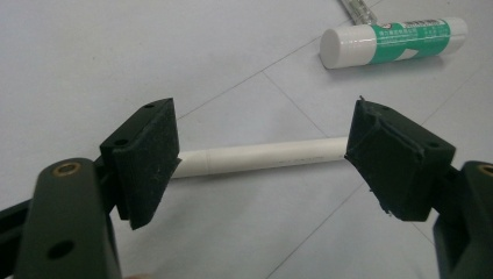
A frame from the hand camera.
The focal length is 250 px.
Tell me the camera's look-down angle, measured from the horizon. About 63°
